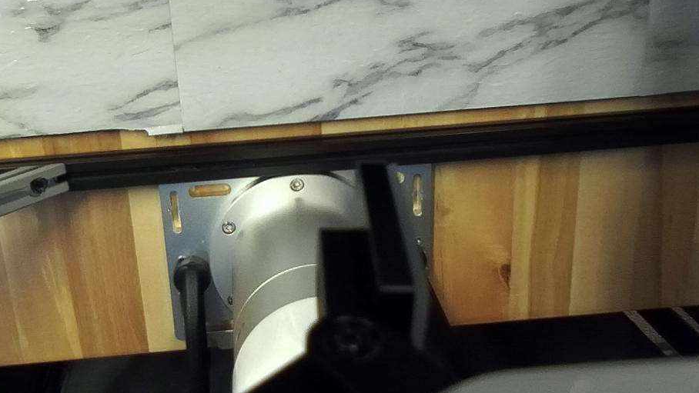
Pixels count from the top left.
Query: Give the depth of the spot at (315,202) relative to the camera. Reply in plain English.
Result: About 0.504 m from the camera.
Query: Is the spot at (102,388) nearer the camera than the spot at (329,89), or is it the reverse? Reply in plain English.
Result: The spot at (329,89) is closest.
Query: Distance from the spot at (165,195) to the spot at (329,89)? Reply in plain English.
Result: Just about 0.132 m.
Query: What's the z-distance of the spot at (192,301) from the camera? Reply in plain English.
Result: About 0.555 m.
Query: From where this photo was taken, how far away is the spot at (202,351)? Reply in plain English.
Result: The depth is 0.569 m.
Query: What is the depth value of the spot at (182,66)? Reply in plain English.
Result: The spot at (182,66) sits about 0.509 m away.
Query: What depth does the camera see the spot at (165,195) at? Reply in plain English.
Result: Maybe 0.543 m.
